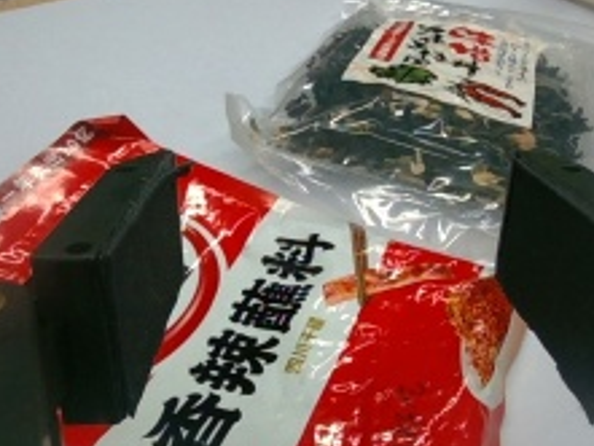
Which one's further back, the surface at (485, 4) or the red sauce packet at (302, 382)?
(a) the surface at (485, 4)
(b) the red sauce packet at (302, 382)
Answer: a
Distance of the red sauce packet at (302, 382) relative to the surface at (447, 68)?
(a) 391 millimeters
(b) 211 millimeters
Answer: b
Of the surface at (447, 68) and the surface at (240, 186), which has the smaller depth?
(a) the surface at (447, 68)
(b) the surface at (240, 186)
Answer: b
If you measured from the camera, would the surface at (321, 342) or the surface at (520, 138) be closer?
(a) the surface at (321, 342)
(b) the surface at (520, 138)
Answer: a
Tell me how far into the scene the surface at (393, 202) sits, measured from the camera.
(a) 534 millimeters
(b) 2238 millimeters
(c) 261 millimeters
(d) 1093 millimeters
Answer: c
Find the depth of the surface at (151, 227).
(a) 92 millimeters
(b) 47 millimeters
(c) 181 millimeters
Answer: a
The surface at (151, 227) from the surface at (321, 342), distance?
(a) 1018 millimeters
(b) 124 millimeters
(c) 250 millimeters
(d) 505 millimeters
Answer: b
